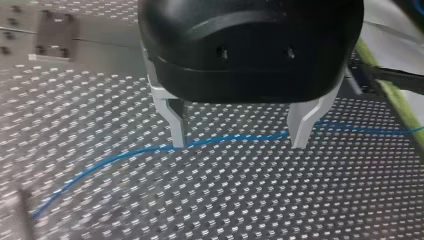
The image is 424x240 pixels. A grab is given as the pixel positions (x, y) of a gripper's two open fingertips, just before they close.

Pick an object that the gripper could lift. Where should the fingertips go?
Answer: [[113, 149], [123, 169]]

